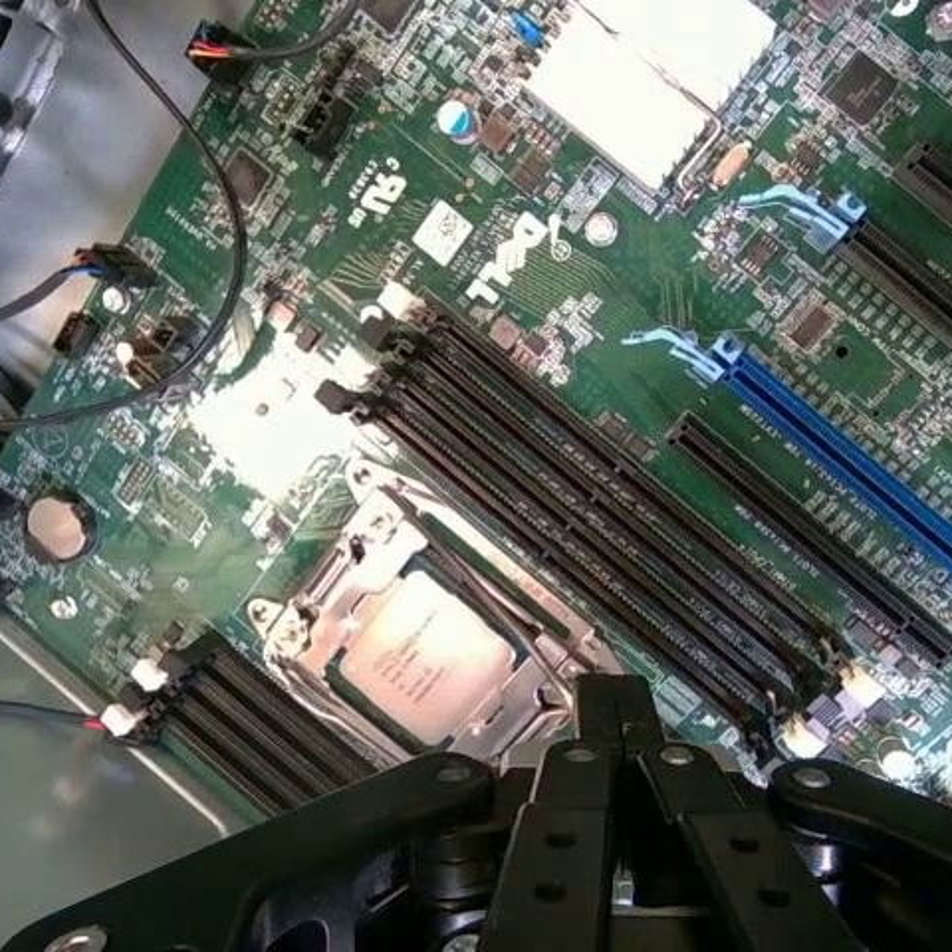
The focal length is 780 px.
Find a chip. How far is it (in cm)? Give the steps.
Position in the image: (861, 88)
Edges: (844, 110), (879, 68)
Apparent size = √((879 - 844)² + (110 - 68)²) = 55 px
True size ≈ 1.2 cm
Depth = focal length × true size / apparent size = 780 × 1.2 / 55 = 17.0 cm
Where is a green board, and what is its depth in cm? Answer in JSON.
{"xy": [215, 490], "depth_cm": 23.2}
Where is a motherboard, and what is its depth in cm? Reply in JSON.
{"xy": [716, 346], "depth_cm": 18.2}
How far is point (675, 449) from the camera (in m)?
0.20
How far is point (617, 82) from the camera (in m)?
0.18
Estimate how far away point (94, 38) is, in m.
0.23
